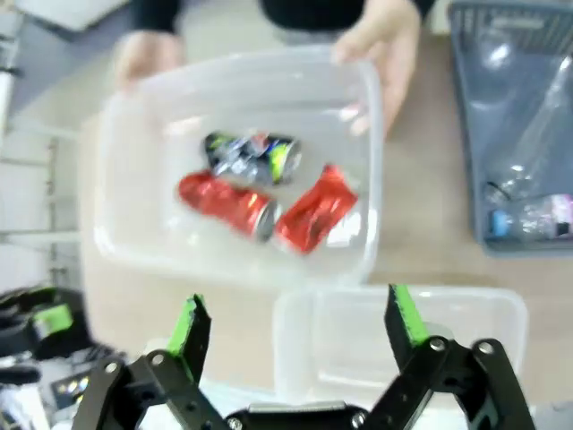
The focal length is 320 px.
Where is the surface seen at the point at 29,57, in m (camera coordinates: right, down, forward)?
(-3.034, -1.924, 2.563)

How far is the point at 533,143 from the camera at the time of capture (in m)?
0.33

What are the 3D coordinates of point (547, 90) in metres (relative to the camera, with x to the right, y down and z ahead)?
(0.384, -0.194, 0.338)

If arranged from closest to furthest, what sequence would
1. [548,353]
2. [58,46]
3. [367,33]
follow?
[367,33] < [548,353] < [58,46]

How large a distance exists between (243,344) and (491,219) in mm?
451

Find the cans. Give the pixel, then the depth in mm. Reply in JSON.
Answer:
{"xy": [240, 202], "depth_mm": 329}

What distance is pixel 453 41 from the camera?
0.31m

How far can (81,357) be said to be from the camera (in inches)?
75.85

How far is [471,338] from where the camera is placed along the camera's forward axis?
40.4 centimetres

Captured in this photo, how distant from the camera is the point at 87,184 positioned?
2.362ft

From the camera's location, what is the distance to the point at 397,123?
44.1 cm

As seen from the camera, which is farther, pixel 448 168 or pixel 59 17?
pixel 59 17

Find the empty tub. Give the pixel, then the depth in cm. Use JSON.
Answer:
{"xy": [349, 345], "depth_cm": 47.6}

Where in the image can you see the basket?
(461,99)

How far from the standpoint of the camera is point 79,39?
82.24 inches

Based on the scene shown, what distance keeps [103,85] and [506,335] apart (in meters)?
2.49

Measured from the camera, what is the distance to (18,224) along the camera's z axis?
1918mm

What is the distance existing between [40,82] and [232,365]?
11.155 feet

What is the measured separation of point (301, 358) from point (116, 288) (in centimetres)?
46.8

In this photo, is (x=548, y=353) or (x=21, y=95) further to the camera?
(x=21, y=95)
